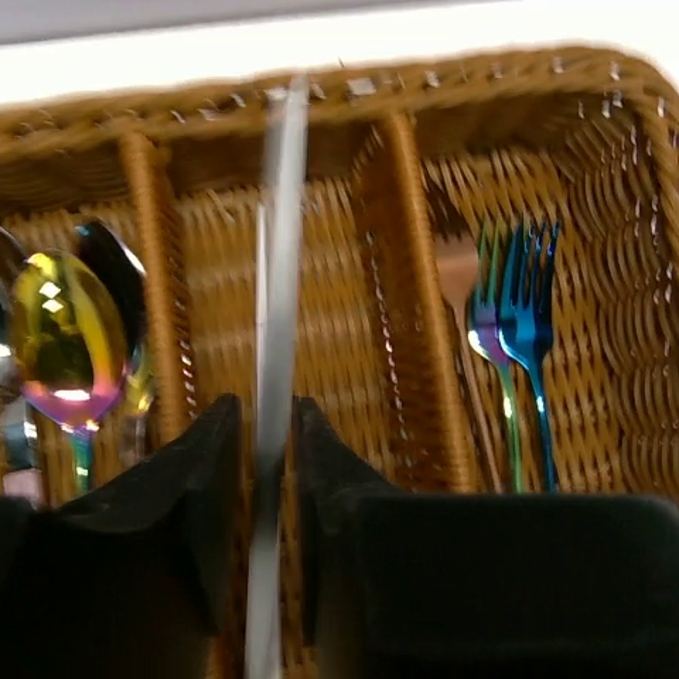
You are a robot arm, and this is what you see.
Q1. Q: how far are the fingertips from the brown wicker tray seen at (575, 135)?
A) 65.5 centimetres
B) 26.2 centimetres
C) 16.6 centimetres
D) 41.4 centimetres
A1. C) 16.6 centimetres

